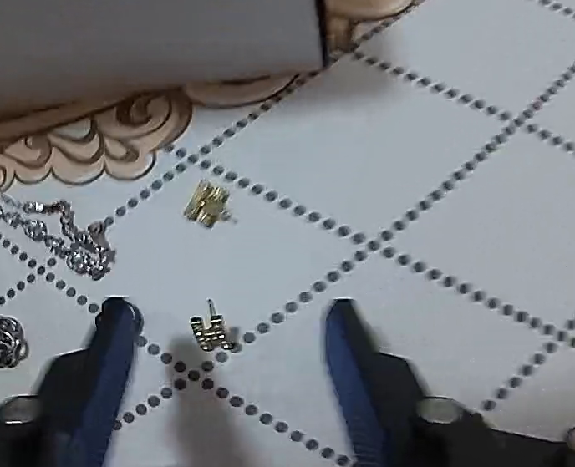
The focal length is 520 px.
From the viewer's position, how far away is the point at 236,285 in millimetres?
147

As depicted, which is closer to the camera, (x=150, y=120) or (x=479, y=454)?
(x=479, y=454)

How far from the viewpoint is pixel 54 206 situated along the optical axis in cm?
16.0

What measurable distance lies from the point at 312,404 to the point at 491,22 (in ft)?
0.45

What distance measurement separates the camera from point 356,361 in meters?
0.10

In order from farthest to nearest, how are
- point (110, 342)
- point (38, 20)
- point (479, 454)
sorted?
1. point (38, 20)
2. point (110, 342)
3. point (479, 454)

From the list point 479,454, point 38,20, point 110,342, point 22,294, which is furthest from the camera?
point 22,294

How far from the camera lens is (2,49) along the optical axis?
0.14m

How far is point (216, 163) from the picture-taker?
159mm

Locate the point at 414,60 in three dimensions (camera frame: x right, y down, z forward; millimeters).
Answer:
(43, -56, 161)

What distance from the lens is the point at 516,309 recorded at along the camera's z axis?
13.5 centimetres

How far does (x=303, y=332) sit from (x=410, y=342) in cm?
3.0

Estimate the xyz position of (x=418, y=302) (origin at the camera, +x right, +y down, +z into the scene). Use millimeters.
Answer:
(36, 19, 140)

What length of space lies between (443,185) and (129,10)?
0.10 metres

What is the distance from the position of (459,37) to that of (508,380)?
0.367 feet

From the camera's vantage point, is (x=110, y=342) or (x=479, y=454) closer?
(x=479, y=454)

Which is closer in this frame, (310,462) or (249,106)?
(310,462)

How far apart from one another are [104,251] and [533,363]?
0.431 feet

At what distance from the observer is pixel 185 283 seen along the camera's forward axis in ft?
0.49

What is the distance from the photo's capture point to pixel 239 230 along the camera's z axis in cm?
15.2

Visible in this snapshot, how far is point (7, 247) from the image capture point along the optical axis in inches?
6.30

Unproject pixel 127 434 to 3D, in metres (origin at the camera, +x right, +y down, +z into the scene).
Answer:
(-0.045, 0.060, 0.138)

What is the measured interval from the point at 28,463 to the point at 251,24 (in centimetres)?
12.4
